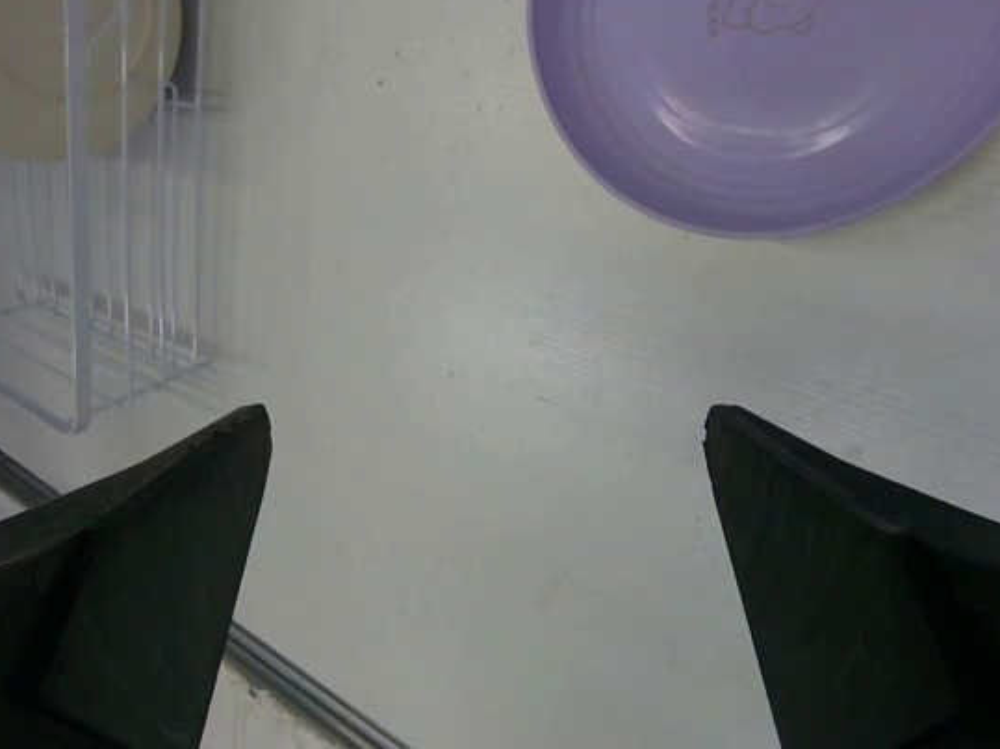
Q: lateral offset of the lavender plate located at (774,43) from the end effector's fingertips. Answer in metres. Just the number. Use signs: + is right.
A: 0.115
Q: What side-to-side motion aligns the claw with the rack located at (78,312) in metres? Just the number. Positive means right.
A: -0.242
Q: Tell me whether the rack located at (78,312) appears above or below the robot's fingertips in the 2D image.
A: above
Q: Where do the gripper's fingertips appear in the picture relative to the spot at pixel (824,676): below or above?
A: above
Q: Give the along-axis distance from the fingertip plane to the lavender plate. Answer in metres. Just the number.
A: 0.187
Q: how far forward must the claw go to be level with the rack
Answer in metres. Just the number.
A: 0.205
